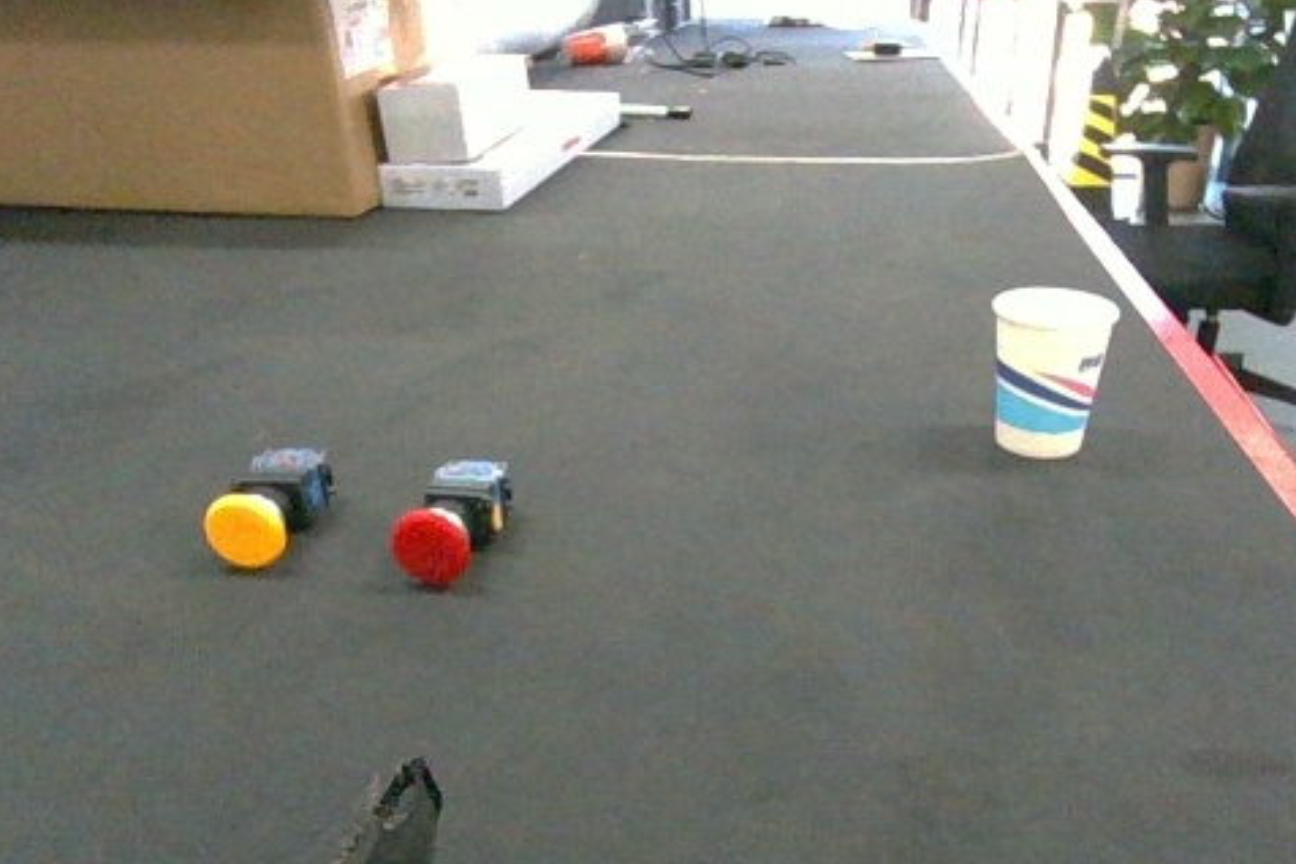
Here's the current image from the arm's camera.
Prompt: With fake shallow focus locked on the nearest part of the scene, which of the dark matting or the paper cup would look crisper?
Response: the dark matting

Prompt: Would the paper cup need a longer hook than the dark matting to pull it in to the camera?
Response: yes

